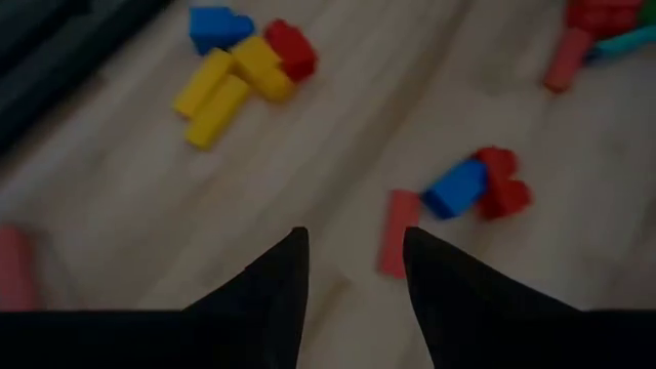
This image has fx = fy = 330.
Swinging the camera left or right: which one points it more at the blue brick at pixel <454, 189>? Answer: Right.
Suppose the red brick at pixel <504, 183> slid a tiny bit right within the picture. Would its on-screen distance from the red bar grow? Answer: Yes.
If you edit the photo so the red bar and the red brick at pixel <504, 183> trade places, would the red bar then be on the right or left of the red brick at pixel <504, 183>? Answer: Right.
